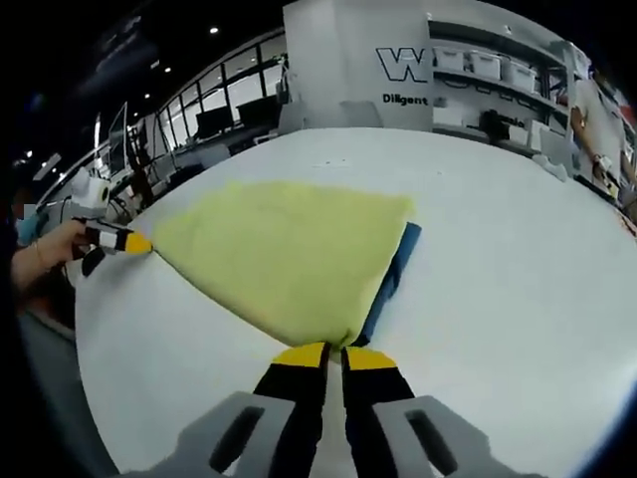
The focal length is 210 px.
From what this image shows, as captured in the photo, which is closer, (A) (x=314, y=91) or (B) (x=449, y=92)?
(B) (x=449, y=92)

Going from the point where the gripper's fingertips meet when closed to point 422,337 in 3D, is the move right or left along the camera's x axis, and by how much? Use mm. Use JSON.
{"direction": "right", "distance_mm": 51}

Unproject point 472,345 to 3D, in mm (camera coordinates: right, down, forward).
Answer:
(97, 65, 109)

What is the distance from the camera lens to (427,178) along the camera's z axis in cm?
32.1

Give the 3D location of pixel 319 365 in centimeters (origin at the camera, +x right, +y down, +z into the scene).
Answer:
(-0.5, 5.3, 8.6)

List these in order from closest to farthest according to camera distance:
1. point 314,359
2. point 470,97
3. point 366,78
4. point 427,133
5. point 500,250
1. point 314,359
2. point 500,250
3. point 427,133
4. point 470,97
5. point 366,78

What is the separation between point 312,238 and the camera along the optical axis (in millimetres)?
211

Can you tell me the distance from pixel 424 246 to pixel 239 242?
0.198 m

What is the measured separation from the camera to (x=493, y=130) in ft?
3.932

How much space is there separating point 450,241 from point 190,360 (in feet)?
0.855

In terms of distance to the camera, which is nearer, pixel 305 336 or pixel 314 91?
pixel 305 336

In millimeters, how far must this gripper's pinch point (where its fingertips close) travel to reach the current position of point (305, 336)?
28

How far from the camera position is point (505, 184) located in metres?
0.304

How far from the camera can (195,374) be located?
0.360 ft

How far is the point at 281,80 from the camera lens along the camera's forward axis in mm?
1845

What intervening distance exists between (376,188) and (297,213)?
128 millimetres

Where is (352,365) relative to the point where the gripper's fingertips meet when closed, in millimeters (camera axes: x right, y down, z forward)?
(-1, -1, -41)

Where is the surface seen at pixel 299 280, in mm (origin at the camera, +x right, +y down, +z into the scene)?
(-25, 25, 170)

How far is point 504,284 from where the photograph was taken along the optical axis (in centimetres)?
14.0

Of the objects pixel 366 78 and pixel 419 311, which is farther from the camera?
pixel 366 78

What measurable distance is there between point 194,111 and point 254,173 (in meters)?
5.258

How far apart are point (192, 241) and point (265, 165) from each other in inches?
12.41

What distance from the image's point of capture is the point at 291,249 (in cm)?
20.2

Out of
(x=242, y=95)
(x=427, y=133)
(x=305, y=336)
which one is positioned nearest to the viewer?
(x=305, y=336)

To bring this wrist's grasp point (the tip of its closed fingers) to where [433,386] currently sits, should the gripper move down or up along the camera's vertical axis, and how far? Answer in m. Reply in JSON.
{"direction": "down", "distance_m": 0.027}

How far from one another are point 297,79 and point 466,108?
6.467 ft

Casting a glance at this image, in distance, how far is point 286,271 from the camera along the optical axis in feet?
0.592
